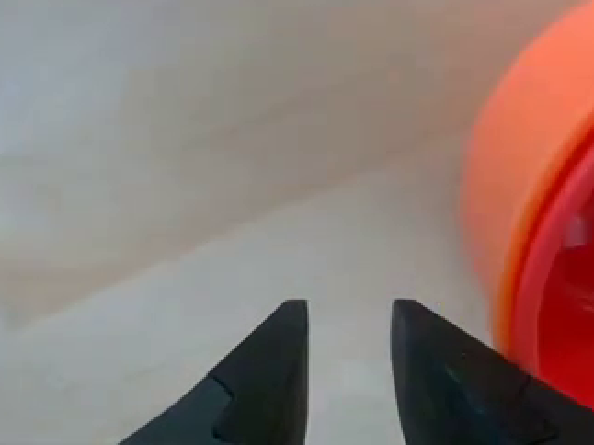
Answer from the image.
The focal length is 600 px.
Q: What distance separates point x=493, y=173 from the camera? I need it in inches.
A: Around 4.7 inches.
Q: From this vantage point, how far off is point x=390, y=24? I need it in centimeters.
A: Around 11.8 centimeters.
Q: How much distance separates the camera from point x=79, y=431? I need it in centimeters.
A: Around 16.8 centimeters.
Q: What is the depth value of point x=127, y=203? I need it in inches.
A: Around 5.4 inches.
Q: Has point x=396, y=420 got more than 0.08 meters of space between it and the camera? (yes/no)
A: Yes.
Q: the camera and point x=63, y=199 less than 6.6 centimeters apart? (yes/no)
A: No.
